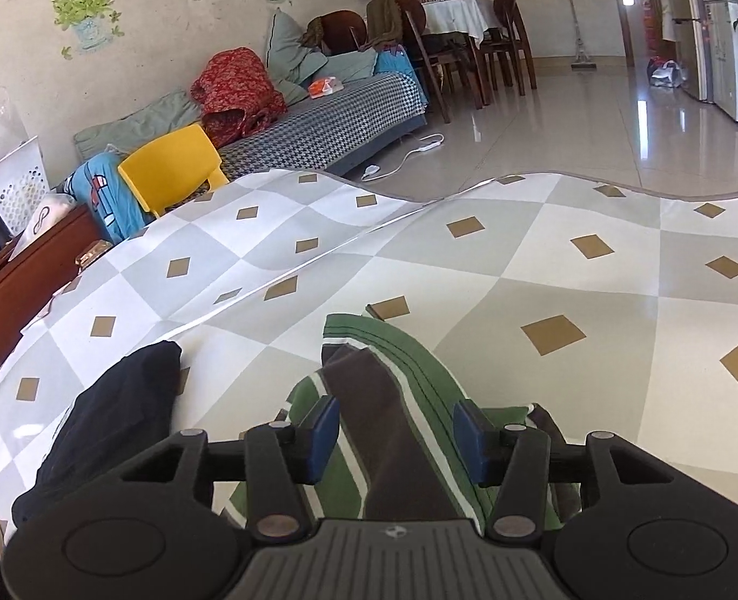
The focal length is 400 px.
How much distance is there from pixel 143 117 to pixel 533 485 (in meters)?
1.75

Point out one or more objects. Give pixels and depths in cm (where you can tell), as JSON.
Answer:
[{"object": "yellow chair", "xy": [170, 165], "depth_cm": 91.9}, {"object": "striped garment", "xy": [392, 402]}, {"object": "sofa", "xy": [311, 127], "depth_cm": 139.3}, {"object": "wooden cabinet", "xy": [19, 278]}]

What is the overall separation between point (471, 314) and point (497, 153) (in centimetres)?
144.9

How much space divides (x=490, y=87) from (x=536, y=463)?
3.04 m

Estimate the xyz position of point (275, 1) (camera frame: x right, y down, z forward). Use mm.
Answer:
(-598, -1819, 1912)

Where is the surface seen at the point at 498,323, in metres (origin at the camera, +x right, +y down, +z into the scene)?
(0.113, 0.020, 0.342)

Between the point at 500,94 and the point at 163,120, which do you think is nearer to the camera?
the point at 163,120

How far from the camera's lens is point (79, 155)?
3.939ft

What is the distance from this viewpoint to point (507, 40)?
228.2cm

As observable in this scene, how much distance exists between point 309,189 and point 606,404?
0.79 metres

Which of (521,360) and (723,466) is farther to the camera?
(521,360)

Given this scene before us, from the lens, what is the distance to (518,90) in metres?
2.54

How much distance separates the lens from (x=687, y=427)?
19.2 cm

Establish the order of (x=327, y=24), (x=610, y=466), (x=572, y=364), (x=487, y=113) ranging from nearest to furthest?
1. (x=610, y=466)
2. (x=572, y=364)
3. (x=327, y=24)
4. (x=487, y=113)

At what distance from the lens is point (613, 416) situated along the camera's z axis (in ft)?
0.74

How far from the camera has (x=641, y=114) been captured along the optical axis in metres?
1.74

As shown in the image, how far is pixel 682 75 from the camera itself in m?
1.99

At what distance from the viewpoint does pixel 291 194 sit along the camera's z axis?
0.87 metres
